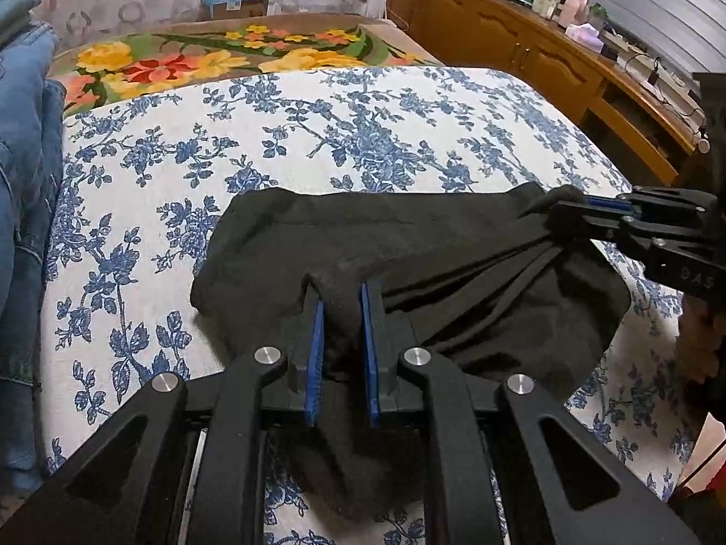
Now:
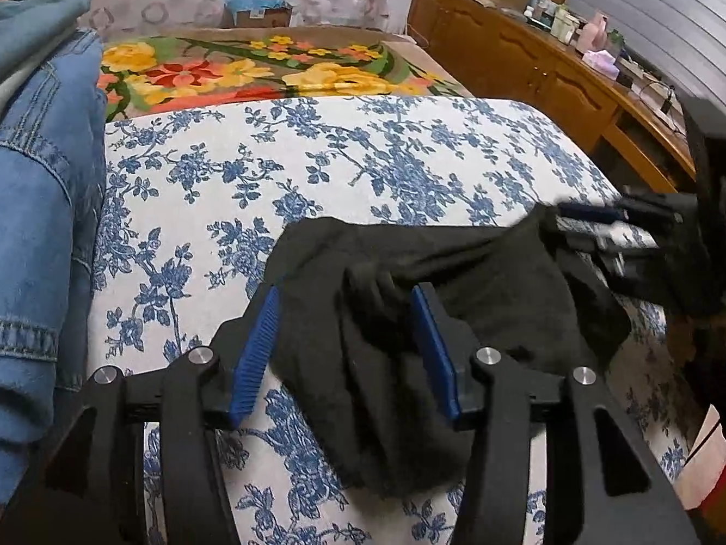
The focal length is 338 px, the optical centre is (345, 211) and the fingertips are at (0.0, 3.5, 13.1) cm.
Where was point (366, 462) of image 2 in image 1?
[315, 463]
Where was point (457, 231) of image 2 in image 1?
[427, 199]
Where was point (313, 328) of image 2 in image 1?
[256, 310]
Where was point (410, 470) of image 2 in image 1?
[371, 472]
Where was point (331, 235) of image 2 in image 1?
[279, 207]
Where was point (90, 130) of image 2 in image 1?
[37, 117]
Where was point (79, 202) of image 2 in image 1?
[26, 190]
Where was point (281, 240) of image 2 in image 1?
[225, 215]
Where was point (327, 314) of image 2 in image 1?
[272, 294]
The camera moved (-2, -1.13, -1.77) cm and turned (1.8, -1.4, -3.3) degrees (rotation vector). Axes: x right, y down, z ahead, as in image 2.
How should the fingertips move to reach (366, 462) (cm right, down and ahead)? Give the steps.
Same point in image 1: (315, 463)
Lens distortion: too large to triangulate
Depth by eye ≈ 11.5 cm
Right of the camera ≈ 0.9 cm
Down from the camera ≈ 10.7 cm
From the fingertips = (right, down, depth) - fingertips = (0.9, 10.7, 11.5) - (0.0, 3.5, 13.1) = (0.9, 7.2, -1.6) cm
Is that point where the fingertips would close? no
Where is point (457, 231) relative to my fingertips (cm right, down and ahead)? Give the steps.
Same point in image 1: (427, 199)
Lens distortion: too large to triangulate
Depth by eye ≈ 20.3 cm
Right of the camera ≈ 7.0 cm
Down from the camera ≈ 1.3 cm
From the fingertips = (right, down, depth) - fingertips = (7.0, 1.3, 20.3) - (0.0, 3.5, 13.1) = (7.0, -2.2, 7.2) cm
Is that point where the fingertips would close? no
